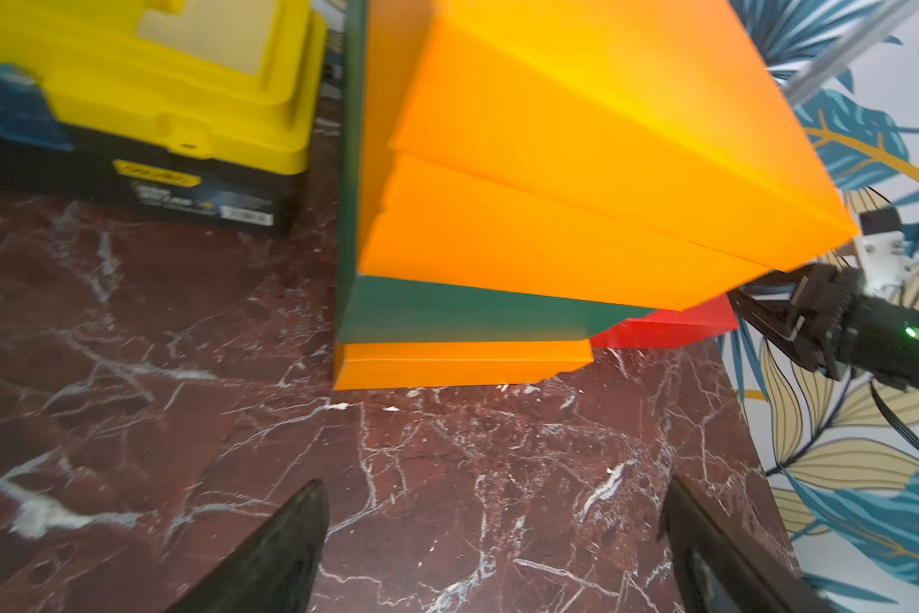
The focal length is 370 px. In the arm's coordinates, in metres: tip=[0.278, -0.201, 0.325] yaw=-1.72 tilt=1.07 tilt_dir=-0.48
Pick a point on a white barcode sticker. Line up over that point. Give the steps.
White barcode sticker: at (241, 214)
Spot straight below the gripper: (322, 502)
Offset right in the picture ≈ -0.128 m
Offset up in the picture ≈ 0.230 m
Picture right, in the arm's axes = (cos(yaw), sin(yaw)) = (cos(-1.72), sin(-1.72)) = (-0.149, -0.989)
Picture up, in the arm's axes = (-sin(yaw), cos(yaw)) = (0.989, -0.149)
Move = offset right * picture right + offset up * picture up = -0.128 * (-0.149, -0.989) + 0.230 * (0.989, -0.149) = (0.247, 0.092) m
Target = tip + move = (0.278, -0.201) + (0.247, 0.092) = (0.525, -0.109) m
Length of the move = sqrt(0.247^2 + 0.092^2) = 0.264 m
Already lined up (within 0.02 m)? 0.264 >= 0.02, so no
